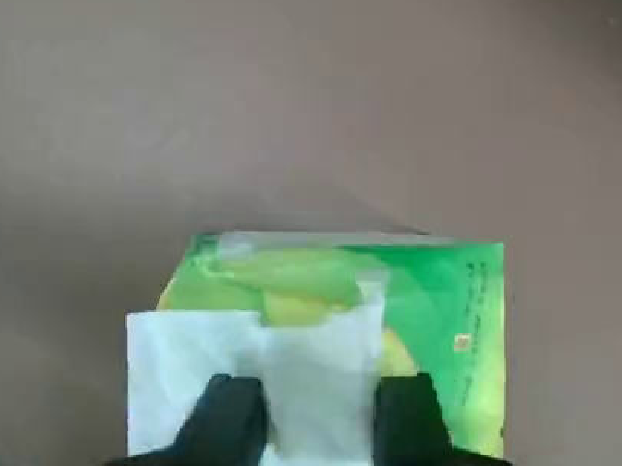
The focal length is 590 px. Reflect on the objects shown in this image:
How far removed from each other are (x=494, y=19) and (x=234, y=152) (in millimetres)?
124

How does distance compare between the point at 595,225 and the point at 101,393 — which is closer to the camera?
the point at 101,393

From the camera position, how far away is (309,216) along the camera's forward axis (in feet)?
0.761

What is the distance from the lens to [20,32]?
215 mm

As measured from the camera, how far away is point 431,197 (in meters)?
0.240

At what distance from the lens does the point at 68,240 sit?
0.218 m

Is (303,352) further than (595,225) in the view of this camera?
No

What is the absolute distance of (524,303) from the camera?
247mm

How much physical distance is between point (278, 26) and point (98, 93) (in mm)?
72

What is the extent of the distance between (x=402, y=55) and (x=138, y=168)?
0.370 ft

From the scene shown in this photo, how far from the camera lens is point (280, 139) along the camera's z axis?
230mm

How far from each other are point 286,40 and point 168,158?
64mm

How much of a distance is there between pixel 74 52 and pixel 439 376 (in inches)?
6.70

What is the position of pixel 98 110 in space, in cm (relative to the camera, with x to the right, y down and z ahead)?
(-7.6, -4.4, 21.9)

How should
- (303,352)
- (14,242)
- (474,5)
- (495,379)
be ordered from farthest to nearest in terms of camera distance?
(474,5) > (14,242) > (495,379) > (303,352)

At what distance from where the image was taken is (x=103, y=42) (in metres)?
0.219

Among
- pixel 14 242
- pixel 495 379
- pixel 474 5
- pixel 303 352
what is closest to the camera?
pixel 303 352

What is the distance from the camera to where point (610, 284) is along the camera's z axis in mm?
254

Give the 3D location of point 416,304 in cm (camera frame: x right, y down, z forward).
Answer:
(3.2, 2.1, 17.5)

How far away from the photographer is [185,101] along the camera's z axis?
224 millimetres

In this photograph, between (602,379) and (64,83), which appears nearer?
(64,83)

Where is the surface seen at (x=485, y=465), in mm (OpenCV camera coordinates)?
(31, 41, 102)

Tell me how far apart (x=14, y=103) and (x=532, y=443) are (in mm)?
244
